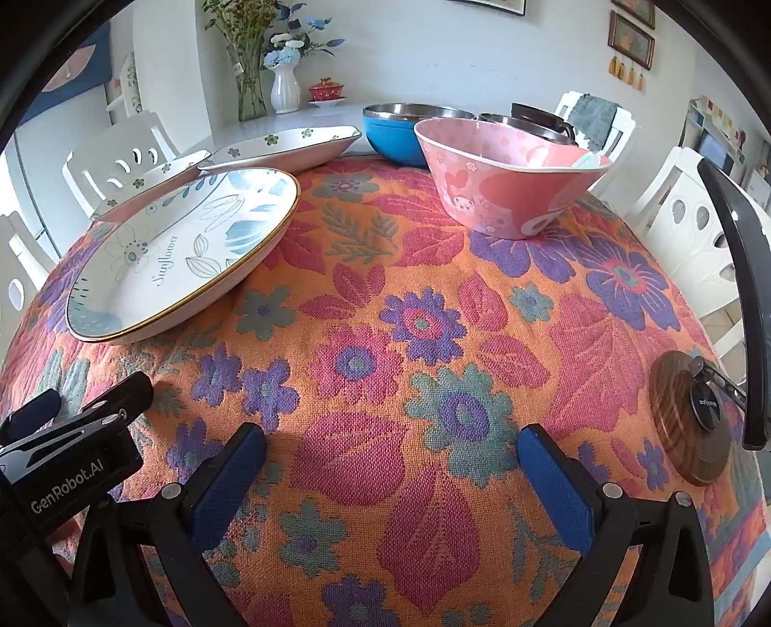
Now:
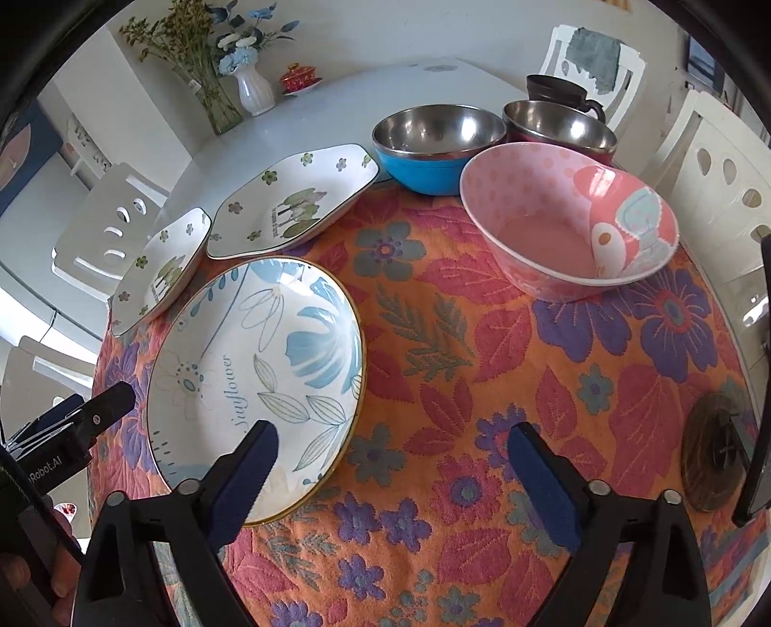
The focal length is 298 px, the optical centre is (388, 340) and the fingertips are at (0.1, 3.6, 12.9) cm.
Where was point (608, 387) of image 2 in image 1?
[547, 303]
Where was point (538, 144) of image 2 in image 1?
[499, 126]
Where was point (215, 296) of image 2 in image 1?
[189, 194]
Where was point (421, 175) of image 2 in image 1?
[392, 135]
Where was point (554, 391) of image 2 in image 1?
[481, 291]
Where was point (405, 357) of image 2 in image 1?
[331, 244]
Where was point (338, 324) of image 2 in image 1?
[279, 210]
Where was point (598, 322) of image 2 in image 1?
[537, 257]
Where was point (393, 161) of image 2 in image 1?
[372, 122]
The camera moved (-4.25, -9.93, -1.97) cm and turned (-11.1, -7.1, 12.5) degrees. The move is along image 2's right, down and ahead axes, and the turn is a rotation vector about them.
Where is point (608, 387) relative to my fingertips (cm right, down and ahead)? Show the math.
Same point in image 1: (547, 303)
Lens distortion: too large to triangulate
Depth by eye ~ 15.0 cm
Right of the camera ~ 14.0 cm
Down from the camera ~ 2.9 cm
From the fingertips = (right, down, depth) - fingertips = (14.0, 2.9, 15.0) - (0.1, 3.6, 12.9) = (13.9, -0.7, 2.1) cm
Would closing now pinch that exact spot? no
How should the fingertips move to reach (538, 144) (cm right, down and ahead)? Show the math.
Same point in image 1: (499, 126)
Lens distortion: too large to triangulate
Depth by eye ~ 16.9 cm
Right of the camera ~ 11.5 cm
Down from the camera ~ -15.0 cm
From the fingertips = (right, down, depth) - fingertips = (11.5, -15.0, 16.9) - (0.1, 3.6, 12.9) = (11.4, -18.6, 4.0) cm
Would closing now pinch that exact spot? no
